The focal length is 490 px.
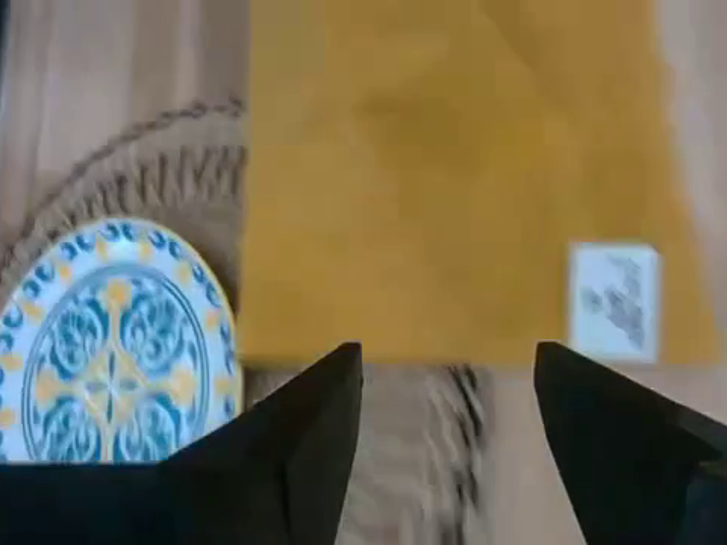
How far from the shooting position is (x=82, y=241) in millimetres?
326

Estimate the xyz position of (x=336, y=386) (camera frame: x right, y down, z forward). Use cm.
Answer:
(-0.4, 1.9, 8.0)

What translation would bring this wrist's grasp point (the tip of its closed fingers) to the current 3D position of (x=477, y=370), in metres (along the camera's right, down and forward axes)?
(0.036, 0.028, 0.124)

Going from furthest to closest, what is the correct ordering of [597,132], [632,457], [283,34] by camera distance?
[283,34] → [597,132] → [632,457]

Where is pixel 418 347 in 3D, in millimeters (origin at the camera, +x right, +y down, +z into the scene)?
(28, 37, 244)

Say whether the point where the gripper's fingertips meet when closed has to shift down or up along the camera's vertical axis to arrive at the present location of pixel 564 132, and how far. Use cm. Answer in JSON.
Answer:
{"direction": "up", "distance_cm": 8.8}

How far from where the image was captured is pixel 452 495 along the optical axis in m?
0.23

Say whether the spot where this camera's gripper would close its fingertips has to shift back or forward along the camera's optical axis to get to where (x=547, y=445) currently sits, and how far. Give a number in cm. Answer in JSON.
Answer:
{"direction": "forward", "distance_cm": 10.6}

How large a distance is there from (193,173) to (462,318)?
0.20 m

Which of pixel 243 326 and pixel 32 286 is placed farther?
pixel 32 286

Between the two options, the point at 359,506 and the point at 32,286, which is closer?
the point at 359,506

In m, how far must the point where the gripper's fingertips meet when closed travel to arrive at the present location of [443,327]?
0.14

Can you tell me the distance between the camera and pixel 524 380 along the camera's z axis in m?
0.22

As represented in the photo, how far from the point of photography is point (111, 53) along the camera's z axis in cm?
38.0

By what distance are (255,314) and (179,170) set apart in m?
0.12

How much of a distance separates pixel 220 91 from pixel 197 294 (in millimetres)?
139

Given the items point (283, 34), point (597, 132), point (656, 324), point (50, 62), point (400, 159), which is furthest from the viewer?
point (50, 62)

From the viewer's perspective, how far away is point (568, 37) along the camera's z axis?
0.791 feet

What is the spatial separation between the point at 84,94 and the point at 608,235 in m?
0.38

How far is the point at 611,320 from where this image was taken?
0.693ft

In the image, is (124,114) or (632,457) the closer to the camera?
(632,457)

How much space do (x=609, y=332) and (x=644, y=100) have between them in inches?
4.37

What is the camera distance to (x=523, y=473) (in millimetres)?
216

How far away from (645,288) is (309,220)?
0.17m

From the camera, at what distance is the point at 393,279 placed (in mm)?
255

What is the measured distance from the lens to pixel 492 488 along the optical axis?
0.724 ft

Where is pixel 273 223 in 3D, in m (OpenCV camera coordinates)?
(-0.051, -0.028, 0.290)
